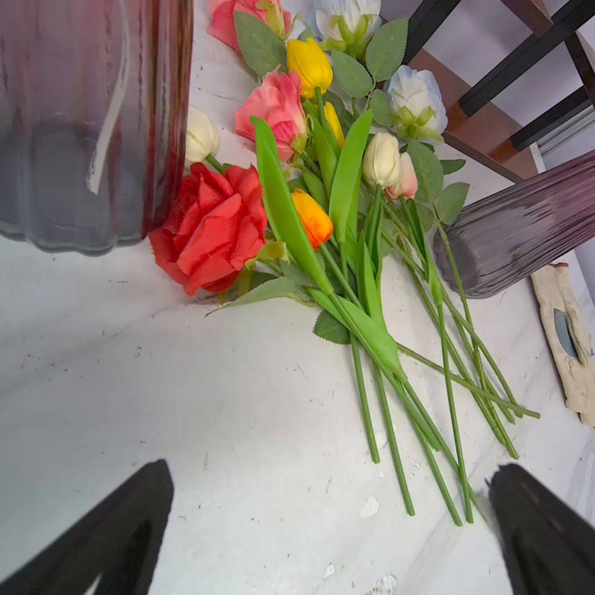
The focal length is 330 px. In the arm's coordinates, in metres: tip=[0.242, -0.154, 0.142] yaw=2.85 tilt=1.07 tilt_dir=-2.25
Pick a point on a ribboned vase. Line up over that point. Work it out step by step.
Ribboned vase: pixel (42, 119)
Going straight down, the gripper lands at: (206, 481)
Gap right in the image ≈ -0.101 m
Gap up in the image ≈ 0.102 m
Image right, in the arm's axes = (cos(yaw), sin(yaw)) = (cos(2.85), sin(2.85)) = (-0.958, 0.287)
Image up, in the arm's axes = (-sin(yaw), cos(yaw)) = (-0.287, -0.958)
Move = gap right × image right + gap up × image up = -0.101 × (-0.958, 0.287) + 0.102 × (-0.287, -0.958) = (0.067, -0.127) m
Target = tip + move = (0.242, -0.154) + (0.067, -0.127) = (0.309, -0.281) m
Length of the move = √(0.067² + (-0.127)²) = 0.144 m
Already lined up (within 0.02 m)? 0.144 ≥ 0.02, so no
